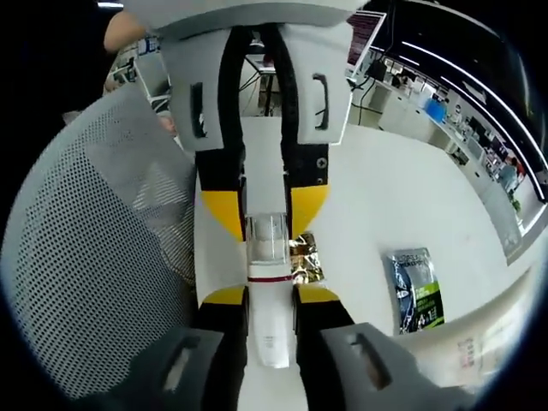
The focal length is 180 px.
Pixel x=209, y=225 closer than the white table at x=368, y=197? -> Yes
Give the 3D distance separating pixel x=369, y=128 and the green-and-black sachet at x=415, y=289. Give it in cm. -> 47.4 cm
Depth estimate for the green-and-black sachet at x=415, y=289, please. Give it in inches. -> 6.7 in
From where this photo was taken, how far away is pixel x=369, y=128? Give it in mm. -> 467 mm
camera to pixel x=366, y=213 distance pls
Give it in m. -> 0.248 m
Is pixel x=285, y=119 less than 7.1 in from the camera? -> Yes
